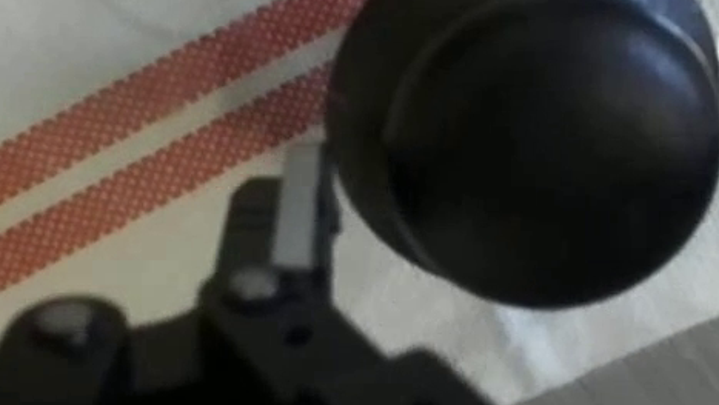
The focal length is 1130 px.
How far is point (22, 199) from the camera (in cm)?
20.7
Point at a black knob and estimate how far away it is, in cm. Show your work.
Location: (524, 80)
Edge pixels: (361, 11), (707, 203)
Apparent size = sqrt((707 - 361)^2 + (203 - 11)^2) = 396 px
Physical size: about 5.7 cm
Depth = focal length * physical size / apparent size = 1130 * 5.7 / 396 = 16.3 cm
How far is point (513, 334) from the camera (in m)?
0.221
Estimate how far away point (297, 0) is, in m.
0.199
